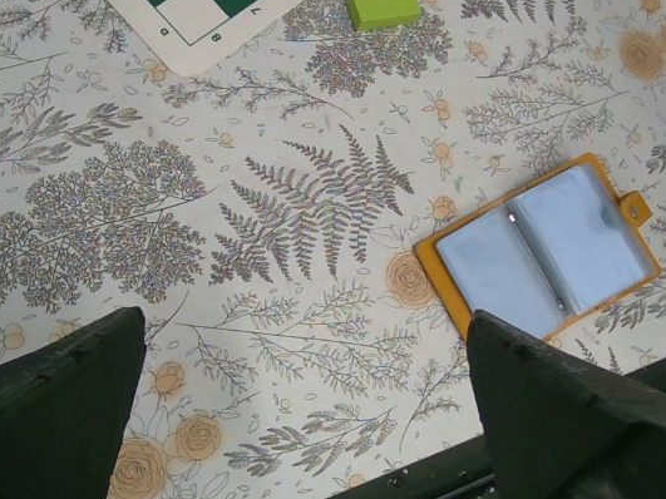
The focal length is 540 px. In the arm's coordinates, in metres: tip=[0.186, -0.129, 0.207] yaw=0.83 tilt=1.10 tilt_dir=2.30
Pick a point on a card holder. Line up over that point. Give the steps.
Card holder: pixel (634, 210)
Where the gripper would land: (243, 348)
Offset right in the picture ≈ 0.267 m
Offset up in the picture ≈ 0.096 m
Picture right, in the arm's axes = (cos(yaw), sin(yaw)) = (cos(0.83), sin(0.83)) = (0.675, 0.738)
Picture up, in the arm's axes = (-sin(yaw), cos(yaw)) = (-0.738, 0.675)
Move = offset right * picture right + offset up * picture up = 0.267 * (0.675, 0.738) + 0.096 * (-0.738, 0.675) = (0.109, 0.262) m
Goal = tip + move = (0.186, -0.129) + (0.109, 0.262) = (0.295, 0.133) m
Length of the move = sqrt(0.109^2 + 0.262^2) = 0.284 m
Lined up already (within 0.02 m)? 0.284 >= 0.02, so no
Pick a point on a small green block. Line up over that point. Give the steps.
Small green block: pixel (384, 6)
Where the gripper would land: (243, 348)
Offset right in the picture ≈ 0.094 m
Offset up in the picture ≈ 0.247 m
Picture right, in the arm's axes = (cos(yaw), sin(yaw)) = (cos(0.83), sin(0.83)) = (0.675, 0.738)
Picture up, in the arm's axes = (-sin(yaw), cos(yaw)) = (-0.738, 0.675)
Move = offset right * picture right + offset up * picture up = 0.094 * (0.675, 0.738) + 0.247 * (-0.738, 0.675) = (-0.119, 0.236) m
Goal = tip + move = (0.186, -0.129) + (-0.119, 0.236) = (0.067, 0.107) m
Length of the move = sqrt((-0.119)^2 + 0.236^2) = 0.264 m
Lined up already (within 0.02 m)? 0.264 >= 0.02, so no
